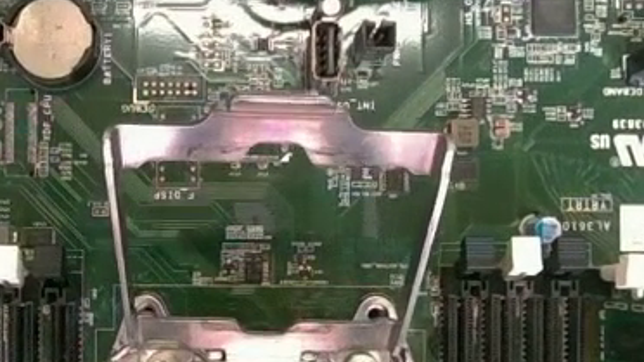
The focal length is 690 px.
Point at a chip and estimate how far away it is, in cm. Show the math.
Pixel: (553, 6)
Endpoints: (532, 13), (575, 13)
Apparent size = 575 - 532 = 43 px
Actual size ≈ 1.1 cm
Depth = focal length * actual size / apparent size = 690 * 1.1 / 43 = 17.7 cm
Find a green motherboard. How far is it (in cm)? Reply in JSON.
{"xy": [603, 84], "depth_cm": 16.8}
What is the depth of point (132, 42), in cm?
16.9
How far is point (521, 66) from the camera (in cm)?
16.8
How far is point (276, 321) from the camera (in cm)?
16.7
